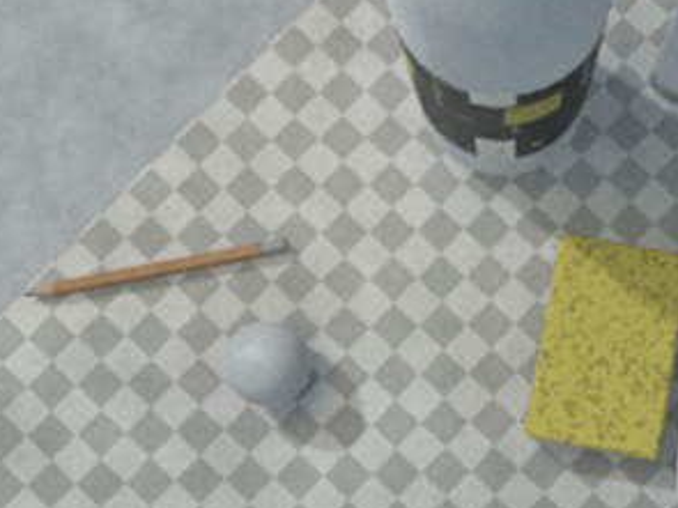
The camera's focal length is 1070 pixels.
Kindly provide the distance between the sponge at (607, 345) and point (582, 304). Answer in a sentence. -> The distance is about 24 mm.
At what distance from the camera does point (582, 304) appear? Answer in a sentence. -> That's 524 mm.
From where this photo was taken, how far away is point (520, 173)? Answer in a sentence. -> It's about 562 mm away.
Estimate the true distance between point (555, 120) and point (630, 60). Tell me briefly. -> About 114 mm.
